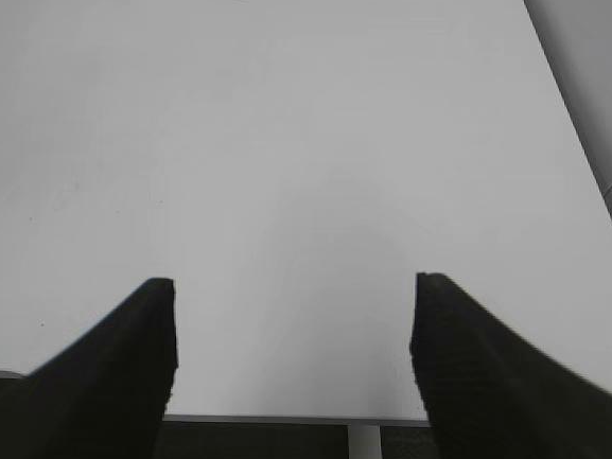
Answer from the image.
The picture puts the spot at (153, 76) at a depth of 0.49 meters.
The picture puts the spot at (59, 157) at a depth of 0.43 meters.
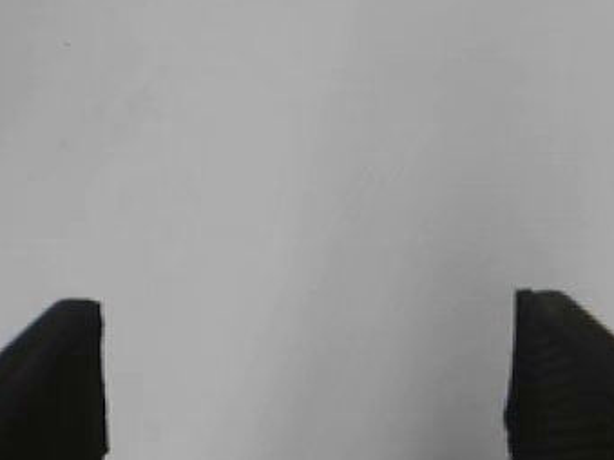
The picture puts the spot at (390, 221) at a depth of 0.46 meters.
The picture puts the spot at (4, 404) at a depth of 0.09 meters.
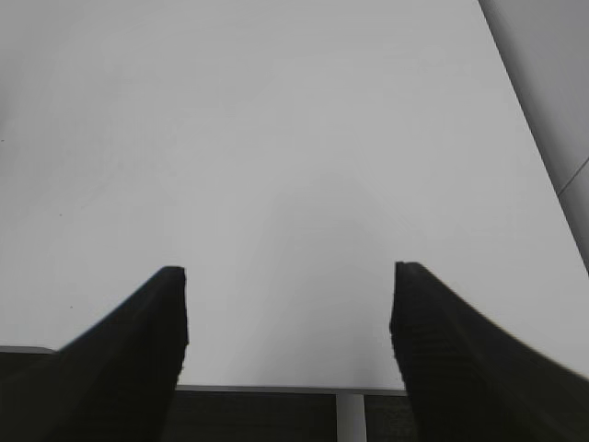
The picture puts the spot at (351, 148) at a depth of 0.45 meters.
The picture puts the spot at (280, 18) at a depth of 0.57 meters.
